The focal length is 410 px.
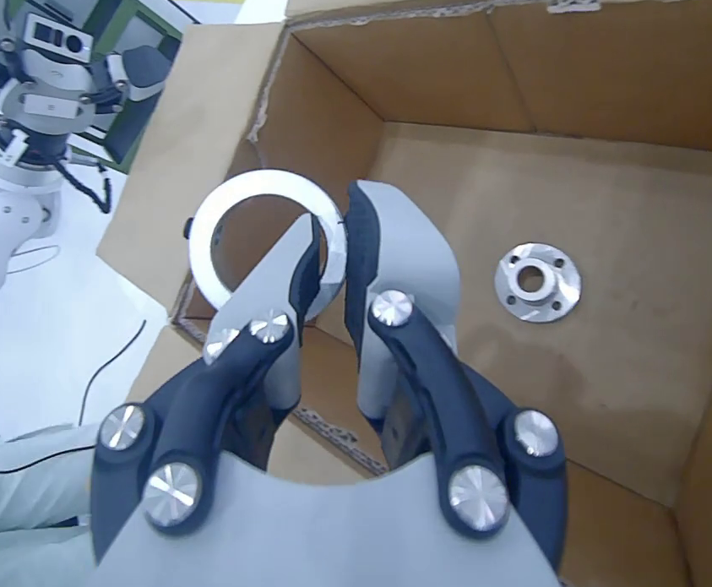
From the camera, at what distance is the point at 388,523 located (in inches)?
2.42

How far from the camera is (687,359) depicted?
25.2 cm

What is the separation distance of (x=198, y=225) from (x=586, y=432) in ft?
0.903

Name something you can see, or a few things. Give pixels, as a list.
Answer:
- metal ring (272,184)

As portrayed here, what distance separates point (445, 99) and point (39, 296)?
2679mm

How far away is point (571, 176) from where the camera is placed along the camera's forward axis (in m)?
0.293

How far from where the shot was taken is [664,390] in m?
0.257

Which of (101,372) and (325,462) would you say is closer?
(325,462)

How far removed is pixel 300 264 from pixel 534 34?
190 millimetres

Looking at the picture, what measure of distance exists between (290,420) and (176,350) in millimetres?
104

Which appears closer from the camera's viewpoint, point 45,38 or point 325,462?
point 325,462

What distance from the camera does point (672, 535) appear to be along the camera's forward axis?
21.8 centimetres

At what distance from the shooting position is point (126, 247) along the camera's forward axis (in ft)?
1.052

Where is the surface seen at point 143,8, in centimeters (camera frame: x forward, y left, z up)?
(137.9, 87.1, 113.2)

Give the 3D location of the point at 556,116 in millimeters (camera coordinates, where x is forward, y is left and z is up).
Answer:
(271, -143, 125)

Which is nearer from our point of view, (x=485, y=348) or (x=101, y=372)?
(x=485, y=348)

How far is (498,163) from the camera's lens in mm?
324

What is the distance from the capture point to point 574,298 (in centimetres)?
28.1
